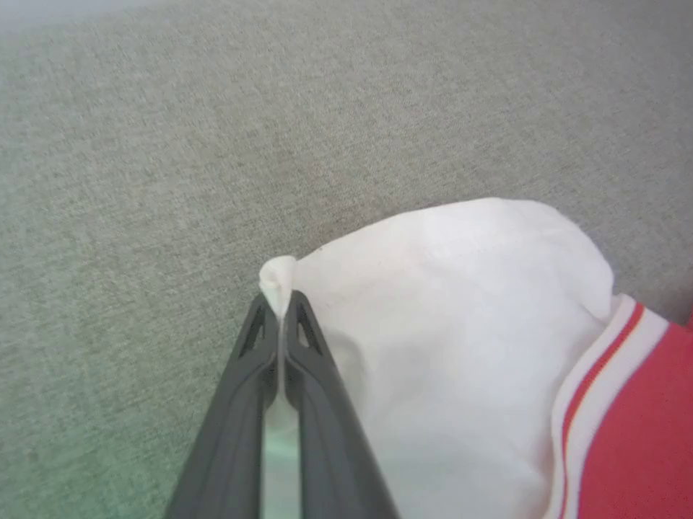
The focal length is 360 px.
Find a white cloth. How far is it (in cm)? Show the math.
Position in the image: (460, 293)
Opposite edges: (397, 215), (551, 464)
Apparent size = sqrt((551 - 397)^2 + (464 - 215)^2) = 293 px
Real size: about 9.2 cm
Depth = focal length * real size / apparent size = 360 * 9.2 / 293 = 11.3 cm
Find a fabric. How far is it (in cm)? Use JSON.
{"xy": [92, 159], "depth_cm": 12.6}
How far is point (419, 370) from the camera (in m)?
0.11
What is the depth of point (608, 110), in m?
0.18
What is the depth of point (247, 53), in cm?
15.7
